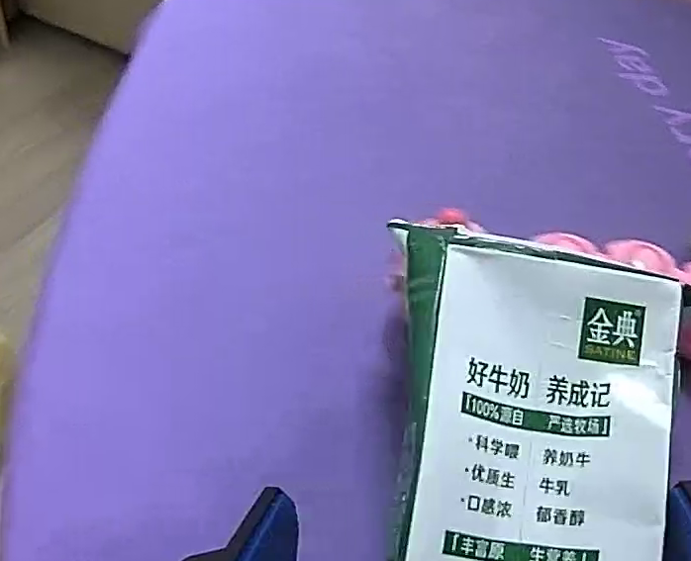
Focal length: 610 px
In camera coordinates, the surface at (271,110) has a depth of 269 mm.
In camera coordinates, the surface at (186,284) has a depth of 201 mm.
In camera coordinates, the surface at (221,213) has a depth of 224 mm.
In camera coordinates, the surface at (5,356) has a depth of 193 mm.
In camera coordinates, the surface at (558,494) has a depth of 106 mm.
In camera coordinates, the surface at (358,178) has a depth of 234 mm.
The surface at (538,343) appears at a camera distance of 122 mm.
